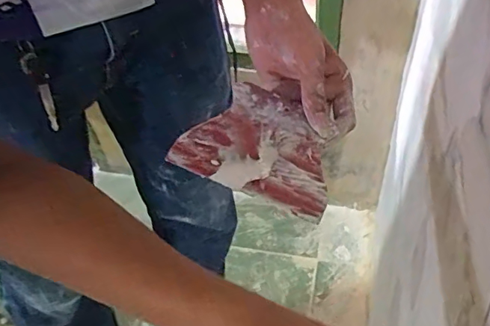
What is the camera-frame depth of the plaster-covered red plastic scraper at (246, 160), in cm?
38.7
